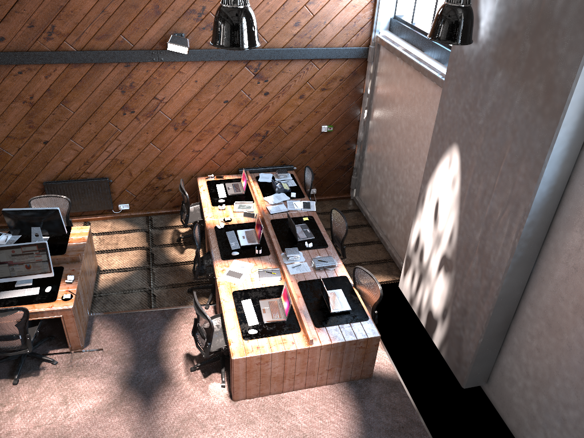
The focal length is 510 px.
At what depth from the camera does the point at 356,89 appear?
28.6 feet

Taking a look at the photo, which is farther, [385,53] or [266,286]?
[385,53]

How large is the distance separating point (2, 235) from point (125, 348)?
2.46 metres

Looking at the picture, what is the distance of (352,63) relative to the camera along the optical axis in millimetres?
8443

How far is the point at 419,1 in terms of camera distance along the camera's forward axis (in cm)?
815

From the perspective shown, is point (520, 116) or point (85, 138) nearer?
point (520, 116)

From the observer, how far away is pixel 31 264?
6170 millimetres

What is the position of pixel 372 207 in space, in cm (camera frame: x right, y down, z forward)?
(146, -20, 912)

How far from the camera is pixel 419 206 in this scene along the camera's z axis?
6.71m

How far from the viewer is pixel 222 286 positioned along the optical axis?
6448 millimetres

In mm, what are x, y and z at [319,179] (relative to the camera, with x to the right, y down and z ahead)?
(512, -738, 9552)

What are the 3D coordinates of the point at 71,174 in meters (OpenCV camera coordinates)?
(-3.63, -0.74, 8.31)

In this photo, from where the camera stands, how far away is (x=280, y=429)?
561 cm

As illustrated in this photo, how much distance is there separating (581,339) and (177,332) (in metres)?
4.69

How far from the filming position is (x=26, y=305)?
5.98m

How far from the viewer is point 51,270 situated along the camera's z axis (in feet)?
20.5

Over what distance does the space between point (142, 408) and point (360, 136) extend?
580 cm

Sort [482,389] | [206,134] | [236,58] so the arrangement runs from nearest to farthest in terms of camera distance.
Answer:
1. [482,389]
2. [236,58]
3. [206,134]

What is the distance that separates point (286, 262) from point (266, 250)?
385 millimetres

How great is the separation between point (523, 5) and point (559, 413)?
12.8 feet

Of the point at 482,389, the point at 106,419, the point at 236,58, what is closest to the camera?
the point at 106,419

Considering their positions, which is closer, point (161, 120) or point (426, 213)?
point (426, 213)

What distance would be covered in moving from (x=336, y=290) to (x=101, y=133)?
4.56m
